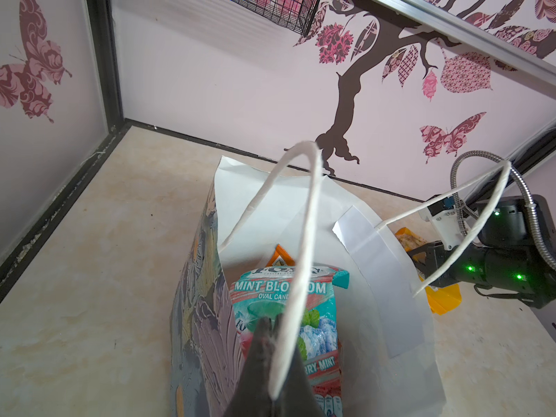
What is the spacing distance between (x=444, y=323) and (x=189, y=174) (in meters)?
0.643

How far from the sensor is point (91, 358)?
291 millimetres

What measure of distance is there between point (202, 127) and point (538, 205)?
67.0 centimetres

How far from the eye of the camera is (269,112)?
62.2cm

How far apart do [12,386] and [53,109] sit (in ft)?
1.280

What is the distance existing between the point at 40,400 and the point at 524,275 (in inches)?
23.96

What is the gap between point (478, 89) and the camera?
2.065ft

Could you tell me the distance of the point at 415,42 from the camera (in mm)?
539

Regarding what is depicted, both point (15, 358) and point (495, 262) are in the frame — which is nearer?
point (15, 358)

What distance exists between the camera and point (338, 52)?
0.541 m

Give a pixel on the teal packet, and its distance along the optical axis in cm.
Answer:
(327, 313), 21.6 cm

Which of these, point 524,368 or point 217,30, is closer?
point 217,30

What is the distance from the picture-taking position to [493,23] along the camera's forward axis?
51.5cm

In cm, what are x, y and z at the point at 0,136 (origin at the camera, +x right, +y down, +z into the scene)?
(-39.6, -9.6, 31.2)

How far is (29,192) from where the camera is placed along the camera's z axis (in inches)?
15.07

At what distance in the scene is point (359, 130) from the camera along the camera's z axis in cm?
68.7

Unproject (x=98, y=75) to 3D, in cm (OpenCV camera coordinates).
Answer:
(-40.2, -27.7, 49.2)

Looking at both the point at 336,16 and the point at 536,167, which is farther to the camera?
the point at 536,167

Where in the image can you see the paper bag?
(258, 216)
